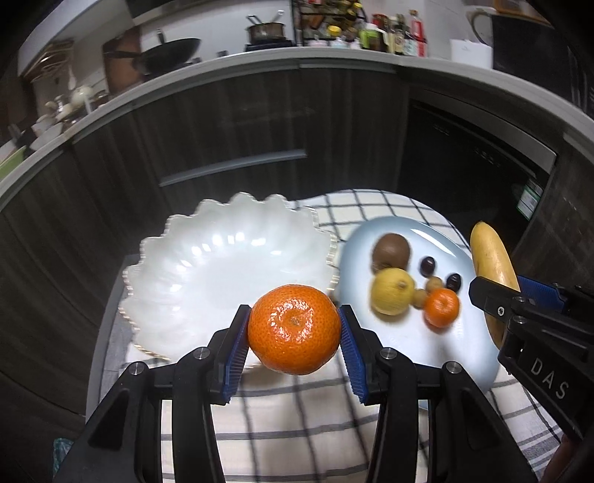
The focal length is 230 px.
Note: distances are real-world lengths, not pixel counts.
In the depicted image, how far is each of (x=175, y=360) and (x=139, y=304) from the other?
10.8 centimetres

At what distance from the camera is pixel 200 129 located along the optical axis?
67.2cm

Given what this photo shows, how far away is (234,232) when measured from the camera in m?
0.379

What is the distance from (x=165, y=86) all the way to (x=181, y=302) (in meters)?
0.718

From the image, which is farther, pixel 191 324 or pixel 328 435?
pixel 191 324

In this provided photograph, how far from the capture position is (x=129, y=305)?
0.747 ft

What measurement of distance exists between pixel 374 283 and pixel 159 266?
0.307 m

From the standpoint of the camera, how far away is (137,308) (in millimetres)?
238

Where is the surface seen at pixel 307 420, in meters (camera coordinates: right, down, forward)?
(0.013, 0.175, 0.190)

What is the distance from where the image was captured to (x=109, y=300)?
31.74 inches

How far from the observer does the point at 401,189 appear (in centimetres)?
90.4

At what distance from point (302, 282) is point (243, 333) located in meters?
0.211

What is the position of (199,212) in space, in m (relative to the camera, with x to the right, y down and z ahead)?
(-0.161, -0.067, 0.360)

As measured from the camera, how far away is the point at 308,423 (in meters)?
0.188

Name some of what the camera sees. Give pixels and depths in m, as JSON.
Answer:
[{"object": "scalloped white bowl", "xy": [208, 268], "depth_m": 0.344}, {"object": "kiwi", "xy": [392, 251], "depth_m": 0.280}, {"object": "mandarin", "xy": [294, 329], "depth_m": 0.094}, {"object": "blue plate", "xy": [414, 338], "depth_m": 0.239}]

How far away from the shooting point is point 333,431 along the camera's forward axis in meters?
0.178

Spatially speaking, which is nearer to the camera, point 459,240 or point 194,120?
point 459,240

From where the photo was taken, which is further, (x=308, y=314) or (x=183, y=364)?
(x=308, y=314)
